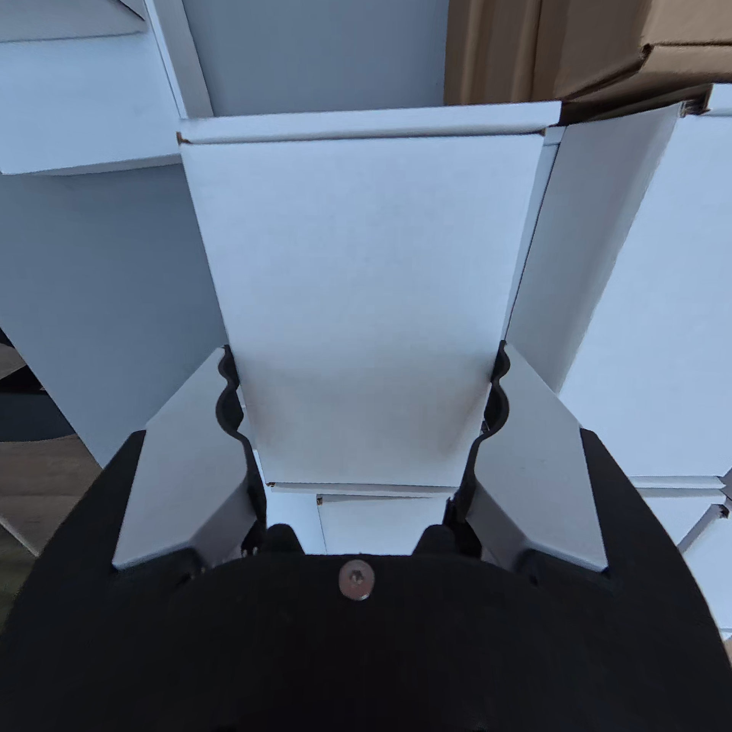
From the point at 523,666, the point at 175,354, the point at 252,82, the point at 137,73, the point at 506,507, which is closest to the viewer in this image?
the point at 523,666

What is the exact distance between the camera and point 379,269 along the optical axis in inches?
4.05

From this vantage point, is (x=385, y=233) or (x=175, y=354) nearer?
(x=385, y=233)

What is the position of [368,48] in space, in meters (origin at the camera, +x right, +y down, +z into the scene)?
(0.002, -0.238, 0.230)

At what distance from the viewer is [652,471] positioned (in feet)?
0.510

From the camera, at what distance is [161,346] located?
1.178ft

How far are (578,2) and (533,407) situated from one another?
0.435ft

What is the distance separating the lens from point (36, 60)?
7.68 inches

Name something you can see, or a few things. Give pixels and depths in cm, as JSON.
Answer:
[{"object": "flat white cardboard box", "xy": [362, 285], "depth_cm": 10.6}]

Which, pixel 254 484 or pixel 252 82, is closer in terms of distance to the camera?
pixel 254 484

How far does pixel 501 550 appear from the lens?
64 millimetres

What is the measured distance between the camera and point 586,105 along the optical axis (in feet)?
0.365

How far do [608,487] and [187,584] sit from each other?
3.36 inches

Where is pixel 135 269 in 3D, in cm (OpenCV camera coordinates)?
(-23.6, -9.9, 31.4)

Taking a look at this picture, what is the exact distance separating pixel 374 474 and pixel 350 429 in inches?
1.24

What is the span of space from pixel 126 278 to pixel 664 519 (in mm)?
476

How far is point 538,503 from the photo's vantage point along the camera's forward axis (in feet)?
0.214

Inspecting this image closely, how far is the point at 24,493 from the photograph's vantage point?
65.65 inches
